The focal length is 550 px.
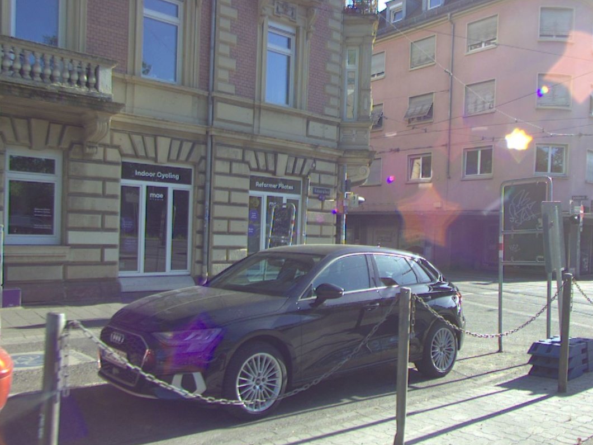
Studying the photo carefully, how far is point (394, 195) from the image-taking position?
32.3 metres

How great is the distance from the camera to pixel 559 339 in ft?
28.3

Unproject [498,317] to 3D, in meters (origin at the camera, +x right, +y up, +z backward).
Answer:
(3.93, -1.78, -10.98)

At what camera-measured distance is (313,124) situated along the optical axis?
15.5 m

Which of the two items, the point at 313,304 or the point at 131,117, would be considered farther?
the point at 131,117

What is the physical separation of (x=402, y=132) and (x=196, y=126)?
2084cm

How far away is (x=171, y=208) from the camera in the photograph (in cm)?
1306

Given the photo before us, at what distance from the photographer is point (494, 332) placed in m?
9.29

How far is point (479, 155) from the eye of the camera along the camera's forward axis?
30516 mm

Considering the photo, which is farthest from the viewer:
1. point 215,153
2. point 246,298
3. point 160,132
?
point 215,153

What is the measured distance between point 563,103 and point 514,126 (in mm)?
2258

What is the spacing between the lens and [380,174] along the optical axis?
3336cm

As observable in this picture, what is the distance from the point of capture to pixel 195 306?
178 inches

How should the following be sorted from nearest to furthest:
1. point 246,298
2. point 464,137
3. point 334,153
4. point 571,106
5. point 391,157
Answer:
point 246,298 < point 334,153 < point 571,106 < point 464,137 < point 391,157

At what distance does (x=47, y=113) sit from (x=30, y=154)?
0.86m

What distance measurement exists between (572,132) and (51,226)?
78.5 ft

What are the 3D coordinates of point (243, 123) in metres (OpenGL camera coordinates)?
(-1.34, 2.40, -14.04)

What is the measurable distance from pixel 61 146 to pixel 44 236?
71.1 inches

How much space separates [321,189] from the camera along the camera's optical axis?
618 inches

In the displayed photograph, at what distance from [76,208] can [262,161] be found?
4912mm

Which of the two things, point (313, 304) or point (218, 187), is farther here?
point (218, 187)

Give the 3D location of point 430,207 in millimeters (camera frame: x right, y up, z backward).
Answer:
(7208, 778, -30354)
